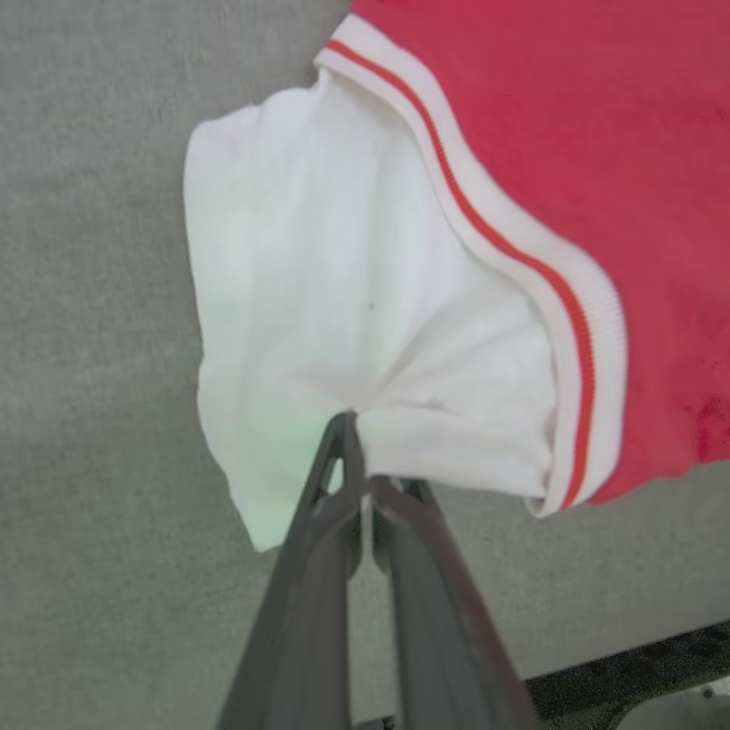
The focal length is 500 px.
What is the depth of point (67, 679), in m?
0.17
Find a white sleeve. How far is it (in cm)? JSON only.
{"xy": [349, 335], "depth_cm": 15.5}
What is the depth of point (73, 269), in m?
0.17
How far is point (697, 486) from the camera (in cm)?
20.3
